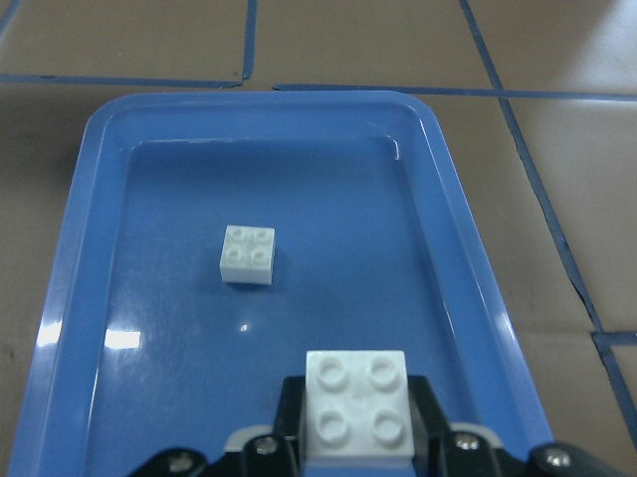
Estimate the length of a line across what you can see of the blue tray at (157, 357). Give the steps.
Actual span ≈ 26.3 cm
Edge pixels: (49, 288), (490, 268)
Apparent span = √((490 - 49)² + (288 - 268)²) = 441 px
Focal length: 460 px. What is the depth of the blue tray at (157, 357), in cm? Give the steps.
Distance from the camera = focal length · actual span / apparent span = 460 · 26.3 / 441 = 27.4 cm
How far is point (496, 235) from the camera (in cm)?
34.5
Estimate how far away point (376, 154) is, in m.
0.381
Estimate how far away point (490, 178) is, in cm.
37.8
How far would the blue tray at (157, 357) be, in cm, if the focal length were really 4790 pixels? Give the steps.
Distance from the camera = focal length · actual span / apparent span = 4790 · 26.3 / 441 = 285.7 cm
